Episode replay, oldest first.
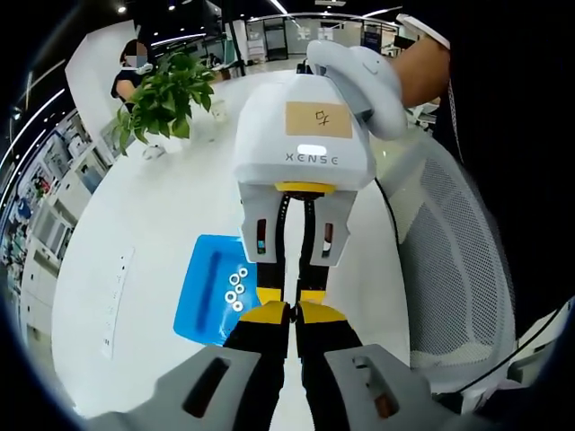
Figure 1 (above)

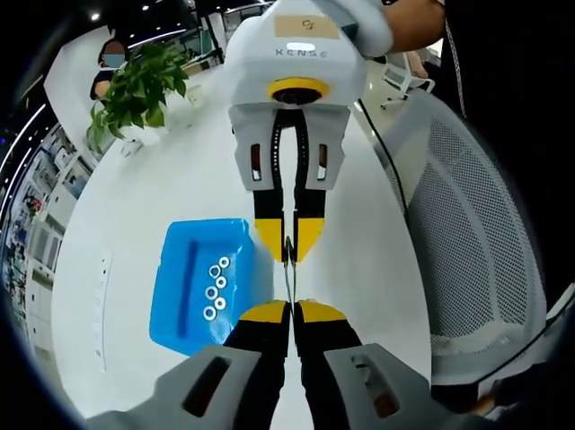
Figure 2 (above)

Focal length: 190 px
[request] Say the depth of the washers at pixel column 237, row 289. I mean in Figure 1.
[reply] 11.0 inches
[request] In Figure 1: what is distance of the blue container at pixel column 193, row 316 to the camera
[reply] 9.4 inches
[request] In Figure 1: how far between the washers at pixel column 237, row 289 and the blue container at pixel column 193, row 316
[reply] 3.5 inches
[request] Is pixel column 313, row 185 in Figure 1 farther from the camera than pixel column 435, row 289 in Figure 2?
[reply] no
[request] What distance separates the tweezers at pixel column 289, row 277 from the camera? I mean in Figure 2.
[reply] 9.0 inches
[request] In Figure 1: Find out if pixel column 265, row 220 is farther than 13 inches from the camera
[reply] no
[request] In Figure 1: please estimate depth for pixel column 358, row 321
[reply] 9.3 inches
